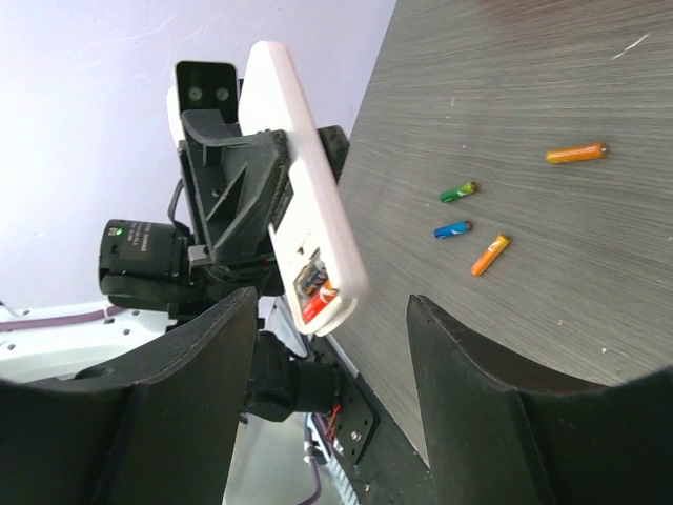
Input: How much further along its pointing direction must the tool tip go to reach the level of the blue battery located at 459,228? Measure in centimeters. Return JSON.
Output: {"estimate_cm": 18.3}
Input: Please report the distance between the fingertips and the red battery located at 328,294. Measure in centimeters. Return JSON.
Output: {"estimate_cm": 0.4}
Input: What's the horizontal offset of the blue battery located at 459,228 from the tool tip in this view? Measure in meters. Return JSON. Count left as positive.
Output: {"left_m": -0.115}
